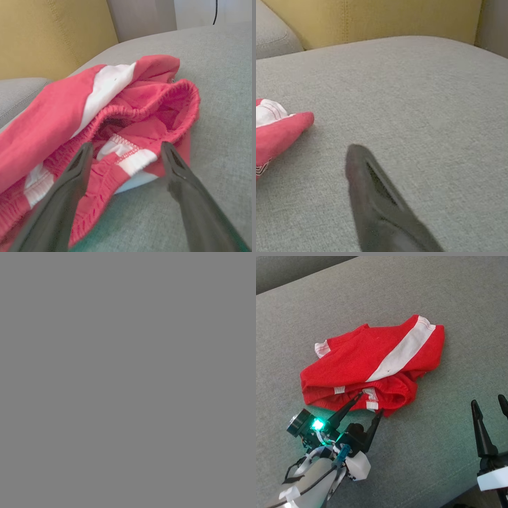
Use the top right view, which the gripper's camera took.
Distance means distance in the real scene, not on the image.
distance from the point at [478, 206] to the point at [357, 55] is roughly 0.28 m
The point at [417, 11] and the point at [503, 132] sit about 0.42 m from each other.
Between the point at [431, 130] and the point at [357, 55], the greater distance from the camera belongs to the point at [357, 55].
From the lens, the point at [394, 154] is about 0.29 m away.
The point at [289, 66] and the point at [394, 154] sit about 0.21 m from each other.
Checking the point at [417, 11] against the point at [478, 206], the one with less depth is the point at [478, 206].
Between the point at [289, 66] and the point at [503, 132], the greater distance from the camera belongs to the point at [289, 66].
